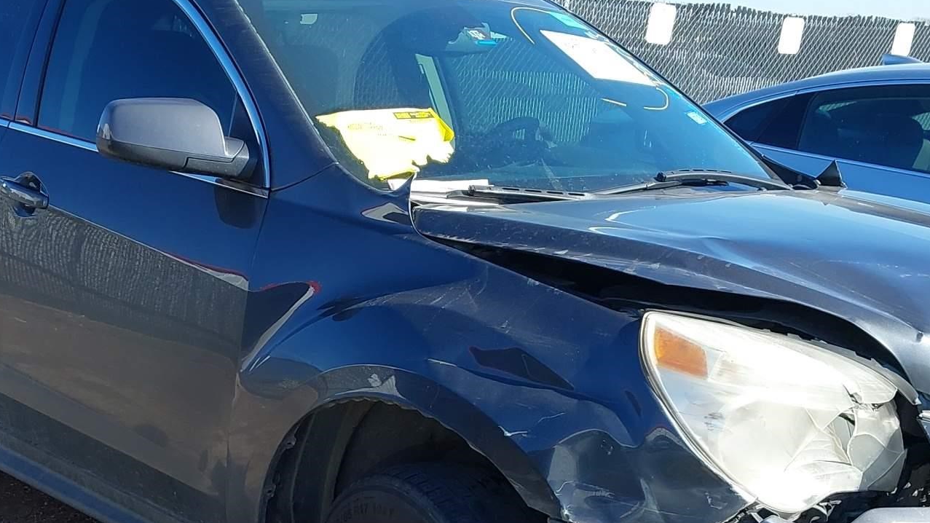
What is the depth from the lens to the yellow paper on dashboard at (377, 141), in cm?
352.1
